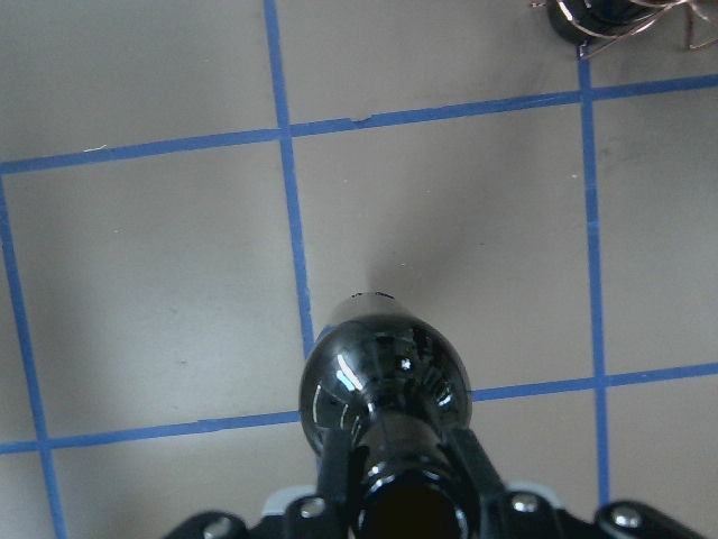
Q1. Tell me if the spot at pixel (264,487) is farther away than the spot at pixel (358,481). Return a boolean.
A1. True

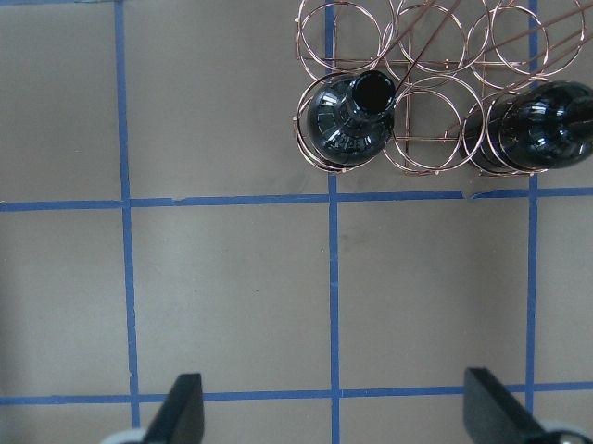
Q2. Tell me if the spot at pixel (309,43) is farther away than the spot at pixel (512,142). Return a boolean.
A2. True

